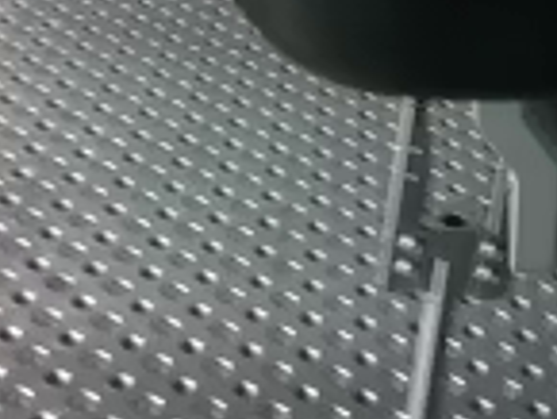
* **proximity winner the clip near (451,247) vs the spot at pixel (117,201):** clip near (451,247)
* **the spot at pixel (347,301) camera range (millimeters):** 443
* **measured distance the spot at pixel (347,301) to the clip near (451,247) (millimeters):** 173
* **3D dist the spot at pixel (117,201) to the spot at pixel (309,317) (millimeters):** 102
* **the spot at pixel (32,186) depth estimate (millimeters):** 497
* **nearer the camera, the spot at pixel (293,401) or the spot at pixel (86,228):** spot at pixel (293,401)
